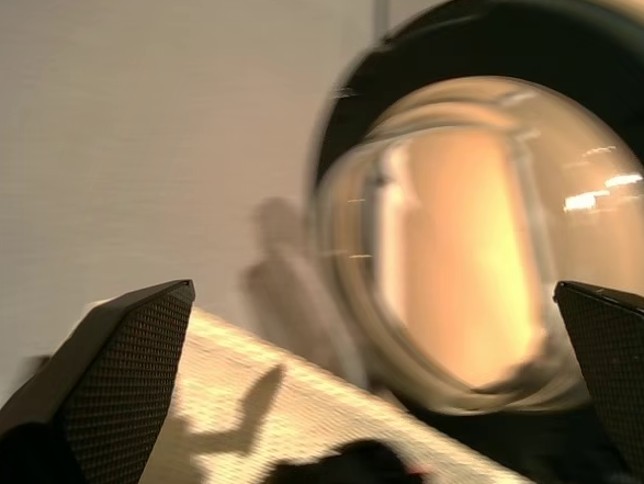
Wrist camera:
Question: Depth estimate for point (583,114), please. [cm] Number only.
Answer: 27.4

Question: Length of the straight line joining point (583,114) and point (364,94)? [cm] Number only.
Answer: 18.5

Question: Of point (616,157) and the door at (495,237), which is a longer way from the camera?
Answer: door at (495,237)

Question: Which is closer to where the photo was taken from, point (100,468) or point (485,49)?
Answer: point (100,468)

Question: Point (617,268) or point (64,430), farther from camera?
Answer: point (617,268)

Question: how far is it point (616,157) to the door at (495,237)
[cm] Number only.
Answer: 9.0

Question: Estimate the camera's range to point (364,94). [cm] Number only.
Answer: 39.6

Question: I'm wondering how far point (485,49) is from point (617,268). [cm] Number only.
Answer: 17.7

